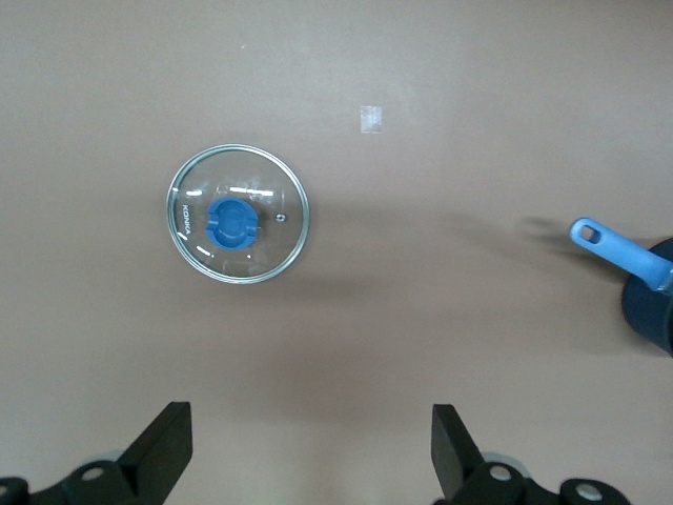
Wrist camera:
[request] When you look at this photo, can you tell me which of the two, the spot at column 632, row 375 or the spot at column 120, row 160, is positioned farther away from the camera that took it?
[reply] The spot at column 632, row 375 sits farther back.
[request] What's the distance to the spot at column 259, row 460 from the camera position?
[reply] The camera is 60.5 centimeters from the spot at column 259, row 460.
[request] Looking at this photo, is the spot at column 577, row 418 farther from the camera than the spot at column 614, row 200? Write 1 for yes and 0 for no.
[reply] 1
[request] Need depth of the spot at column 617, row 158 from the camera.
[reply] About 50.7 centimeters from the camera.
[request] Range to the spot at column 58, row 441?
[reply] 57.9 centimeters from the camera.
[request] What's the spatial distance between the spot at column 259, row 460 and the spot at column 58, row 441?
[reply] They're about 28.7 centimeters apart.
